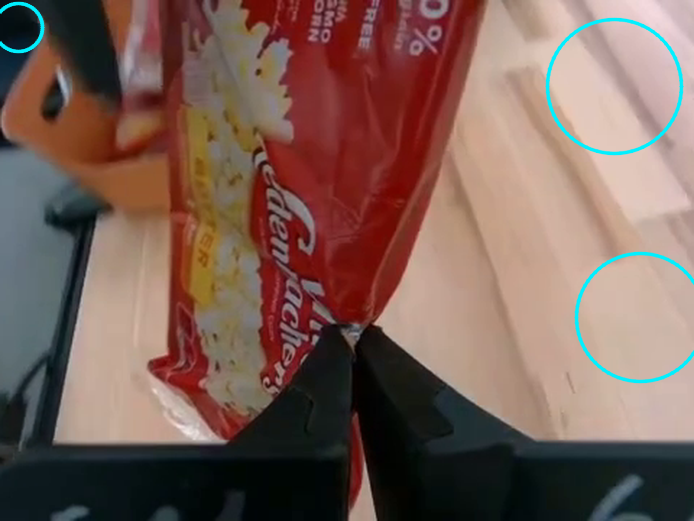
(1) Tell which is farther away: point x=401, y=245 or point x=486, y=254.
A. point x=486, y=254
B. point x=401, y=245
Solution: A
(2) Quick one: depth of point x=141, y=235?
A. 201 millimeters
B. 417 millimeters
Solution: B
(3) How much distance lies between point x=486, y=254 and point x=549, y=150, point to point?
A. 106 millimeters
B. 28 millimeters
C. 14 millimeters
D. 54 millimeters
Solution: A
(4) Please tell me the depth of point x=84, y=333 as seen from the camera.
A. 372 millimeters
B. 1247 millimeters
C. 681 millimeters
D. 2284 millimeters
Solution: A
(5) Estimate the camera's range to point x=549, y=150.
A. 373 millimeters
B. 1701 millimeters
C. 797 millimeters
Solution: A
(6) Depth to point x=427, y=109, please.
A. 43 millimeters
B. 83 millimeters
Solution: B
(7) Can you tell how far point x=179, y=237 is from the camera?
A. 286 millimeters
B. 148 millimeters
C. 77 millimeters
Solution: B
